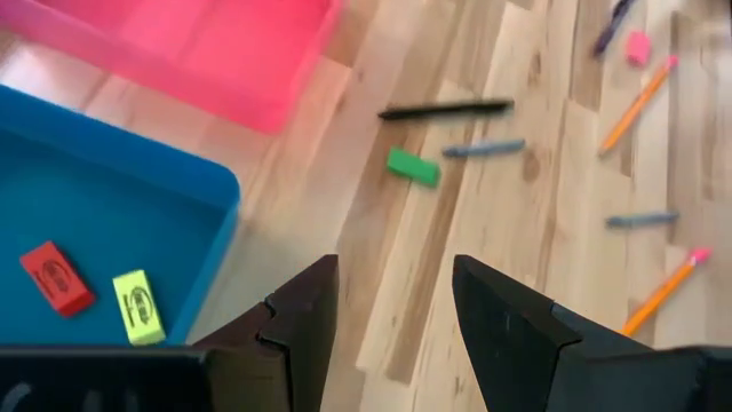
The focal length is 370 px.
is the spot at pixel (558, 185) more distant from the lens than the yellow-green eraser @ (138, 308)
[a] Yes
[b] No
[a]
Camera-to-red eraser @ (55, 278) range?
[a] 135 mm
[b] 435 mm
[c] 75 mm
[d] 243 mm
[d]
Now determine: the spot at pixel (668, 107) or the spot at pixel (29, 220), which is farther from the camera?
[a] the spot at pixel (29, 220)
[b] the spot at pixel (668, 107)
[b]
How far is the red eraser @ (55, 278) away from the yellow-green eraser @ (138, 308)?
[a] 57 mm
[b] 117 mm
[c] 13 mm
[d] 27 mm
[a]
Which one is less deep in the scene, the spot at pixel (45, 218) or the spot at pixel (468, 280)?
[a] the spot at pixel (45, 218)
[b] the spot at pixel (468, 280)
[b]
